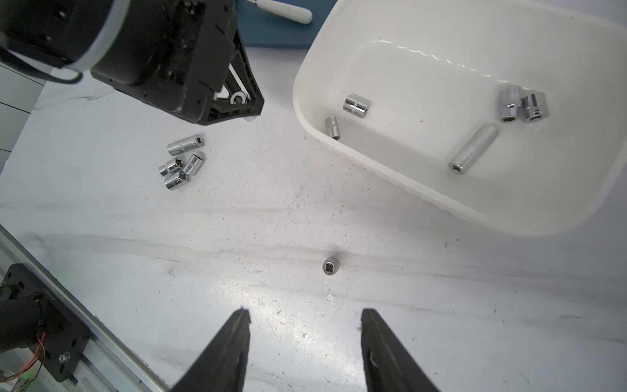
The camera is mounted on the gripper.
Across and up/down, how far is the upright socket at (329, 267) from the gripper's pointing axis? Right: 0.9 in, down: 2.9 in.
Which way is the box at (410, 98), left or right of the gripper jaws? Right.
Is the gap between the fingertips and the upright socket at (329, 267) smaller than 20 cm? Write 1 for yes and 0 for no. 1
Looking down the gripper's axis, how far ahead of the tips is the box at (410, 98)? About 8.1 in.
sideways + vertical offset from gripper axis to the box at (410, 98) Right: 4.6 in, up: 2.7 in.
